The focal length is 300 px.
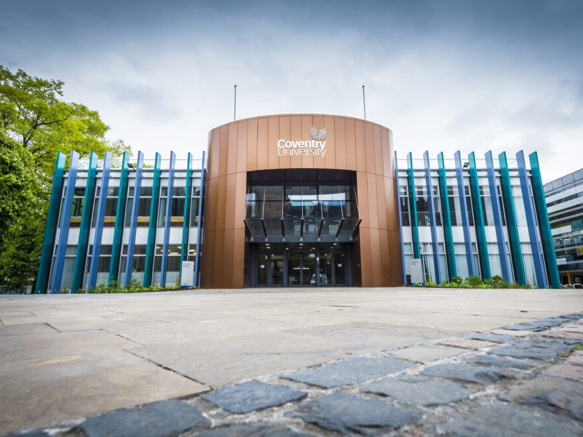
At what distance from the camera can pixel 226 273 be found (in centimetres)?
1857

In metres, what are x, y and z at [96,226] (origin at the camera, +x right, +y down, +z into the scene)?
(-13.51, 0.53, 21.29)

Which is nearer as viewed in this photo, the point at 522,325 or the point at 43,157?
the point at 522,325

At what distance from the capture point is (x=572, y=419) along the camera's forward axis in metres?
0.88

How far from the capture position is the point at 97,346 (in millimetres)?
2169

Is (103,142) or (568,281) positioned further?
(568,281)

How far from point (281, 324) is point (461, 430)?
8.34 ft

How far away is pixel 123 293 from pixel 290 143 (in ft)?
42.2

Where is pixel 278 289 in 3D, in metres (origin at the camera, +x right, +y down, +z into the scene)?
(-0.73, 3.92, 16.62)

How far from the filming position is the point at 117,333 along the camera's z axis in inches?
108

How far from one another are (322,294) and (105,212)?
18611 millimetres

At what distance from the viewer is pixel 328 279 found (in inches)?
848

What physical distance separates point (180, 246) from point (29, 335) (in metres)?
19.8

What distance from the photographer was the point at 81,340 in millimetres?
2417

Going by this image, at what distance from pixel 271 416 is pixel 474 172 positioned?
81.5 ft

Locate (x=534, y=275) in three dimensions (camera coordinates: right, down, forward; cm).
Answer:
(1661, 389, 2022)

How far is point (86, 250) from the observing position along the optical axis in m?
21.1

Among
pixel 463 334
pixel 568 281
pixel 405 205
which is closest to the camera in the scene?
pixel 463 334

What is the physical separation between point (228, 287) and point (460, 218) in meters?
16.9

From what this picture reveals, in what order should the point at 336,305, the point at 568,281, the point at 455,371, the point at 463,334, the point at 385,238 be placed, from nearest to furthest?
1. the point at 455,371
2. the point at 463,334
3. the point at 336,305
4. the point at 385,238
5. the point at 568,281

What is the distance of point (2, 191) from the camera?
10.8 meters

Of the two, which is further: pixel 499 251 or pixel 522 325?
pixel 499 251

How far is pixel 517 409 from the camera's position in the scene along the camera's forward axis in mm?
963
